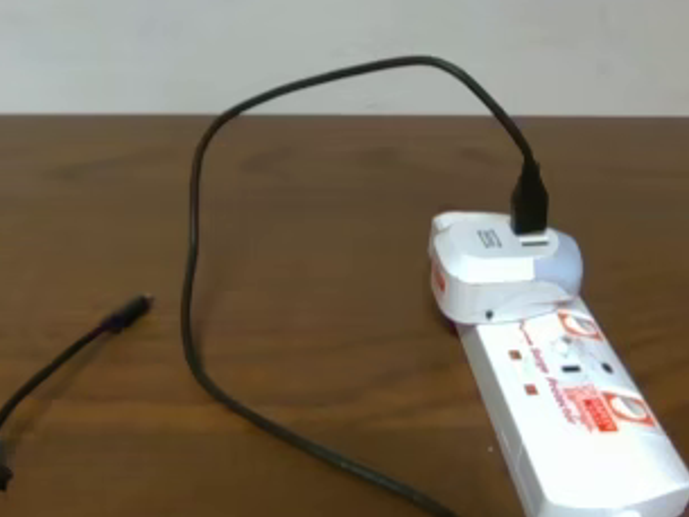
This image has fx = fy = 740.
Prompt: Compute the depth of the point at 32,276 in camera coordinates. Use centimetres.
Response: 41.5 centimetres

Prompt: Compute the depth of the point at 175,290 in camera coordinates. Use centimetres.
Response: 40.7 centimetres

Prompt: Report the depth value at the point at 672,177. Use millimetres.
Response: 528 millimetres

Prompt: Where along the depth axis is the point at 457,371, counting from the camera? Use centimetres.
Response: 35.5 centimetres

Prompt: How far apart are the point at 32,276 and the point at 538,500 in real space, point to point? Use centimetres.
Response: 29.7 centimetres

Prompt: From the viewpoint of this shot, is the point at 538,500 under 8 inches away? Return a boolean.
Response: False

